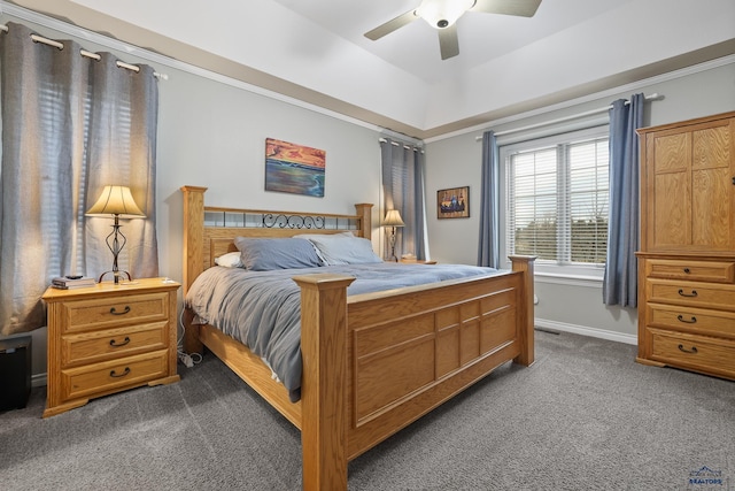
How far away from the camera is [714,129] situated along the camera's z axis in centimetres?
247

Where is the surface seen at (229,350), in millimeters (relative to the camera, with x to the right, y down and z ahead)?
(-965, 729, 2328)

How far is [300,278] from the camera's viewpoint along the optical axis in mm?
1284

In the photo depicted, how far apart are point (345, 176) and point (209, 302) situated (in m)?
2.35

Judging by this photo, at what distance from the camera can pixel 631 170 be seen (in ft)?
10.5

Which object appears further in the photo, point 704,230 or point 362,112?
point 362,112

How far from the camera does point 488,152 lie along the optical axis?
427 centimetres

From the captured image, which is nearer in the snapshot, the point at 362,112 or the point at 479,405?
the point at 479,405

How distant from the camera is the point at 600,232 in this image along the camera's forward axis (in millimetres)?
3617

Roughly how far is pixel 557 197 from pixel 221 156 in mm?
3711

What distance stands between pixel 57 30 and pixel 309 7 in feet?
6.10

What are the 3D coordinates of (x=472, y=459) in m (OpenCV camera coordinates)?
(0.49, 1.00, 1.57)

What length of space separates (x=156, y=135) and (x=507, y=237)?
397 cm

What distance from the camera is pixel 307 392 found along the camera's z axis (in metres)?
1.32

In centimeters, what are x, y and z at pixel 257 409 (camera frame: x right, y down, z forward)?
(-66, 99, 201)

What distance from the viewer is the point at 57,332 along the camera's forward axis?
1.95m

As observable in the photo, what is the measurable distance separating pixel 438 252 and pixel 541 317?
64.0 inches

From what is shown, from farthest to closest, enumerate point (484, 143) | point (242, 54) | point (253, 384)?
1. point (484, 143)
2. point (242, 54)
3. point (253, 384)

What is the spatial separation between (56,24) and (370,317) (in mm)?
3066

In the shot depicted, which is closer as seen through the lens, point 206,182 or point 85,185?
point 85,185

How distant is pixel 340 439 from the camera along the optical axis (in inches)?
52.7

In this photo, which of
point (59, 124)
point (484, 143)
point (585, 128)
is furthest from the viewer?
point (484, 143)

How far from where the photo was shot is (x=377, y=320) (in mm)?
1550
